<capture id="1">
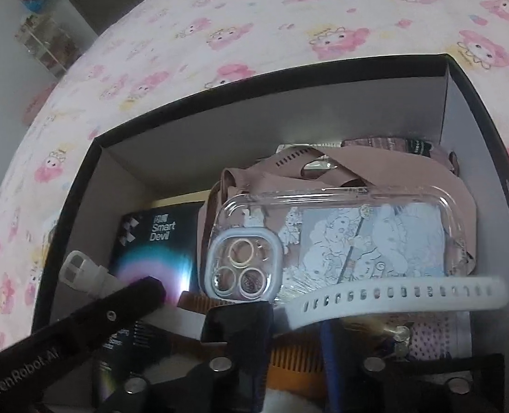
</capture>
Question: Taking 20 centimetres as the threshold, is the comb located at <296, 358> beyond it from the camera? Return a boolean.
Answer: False

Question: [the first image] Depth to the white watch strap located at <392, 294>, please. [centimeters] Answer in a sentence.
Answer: It's 9.9 centimetres away.

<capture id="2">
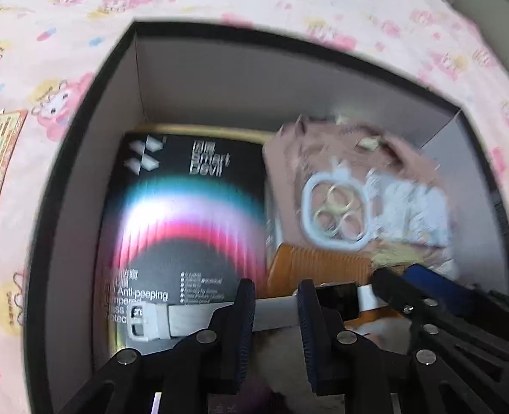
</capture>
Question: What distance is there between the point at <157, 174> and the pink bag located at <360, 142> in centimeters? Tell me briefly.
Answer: About 16.0 centimetres.

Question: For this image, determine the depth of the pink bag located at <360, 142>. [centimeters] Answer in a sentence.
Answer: I'd say 20.4 centimetres.

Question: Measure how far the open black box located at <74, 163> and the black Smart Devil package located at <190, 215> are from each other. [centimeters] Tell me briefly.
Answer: Estimated: 7.5 centimetres.

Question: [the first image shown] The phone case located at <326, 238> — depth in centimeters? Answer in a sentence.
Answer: The camera is 15.5 centimetres from the phone case located at <326, 238>.

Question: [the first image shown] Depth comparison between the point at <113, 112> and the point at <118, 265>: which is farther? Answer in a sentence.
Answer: It would be the point at <113, 112>.

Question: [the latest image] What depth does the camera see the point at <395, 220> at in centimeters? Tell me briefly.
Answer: 17.2 centimetres, roughly.

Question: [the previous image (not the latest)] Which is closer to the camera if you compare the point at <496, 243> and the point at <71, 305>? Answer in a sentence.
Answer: The point at <496, 243> is closer to the camera.

